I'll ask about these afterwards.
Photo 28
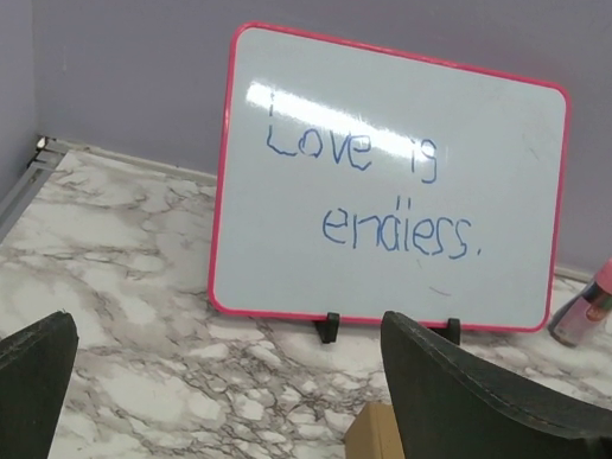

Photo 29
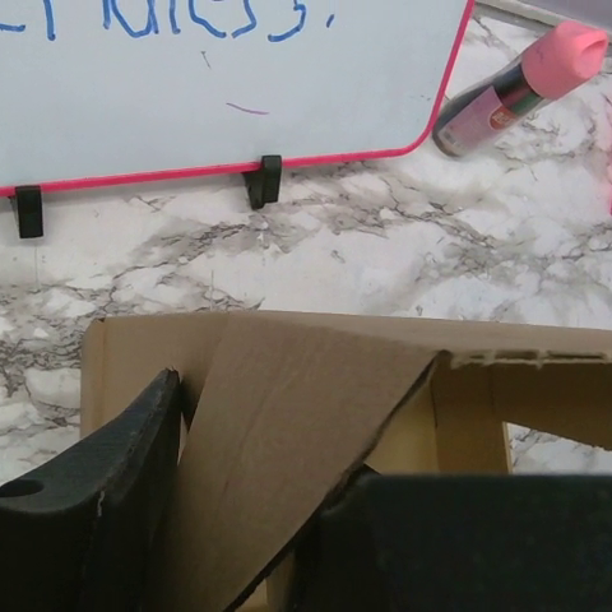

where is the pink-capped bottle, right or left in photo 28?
right
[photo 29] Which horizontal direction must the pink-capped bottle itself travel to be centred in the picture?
left
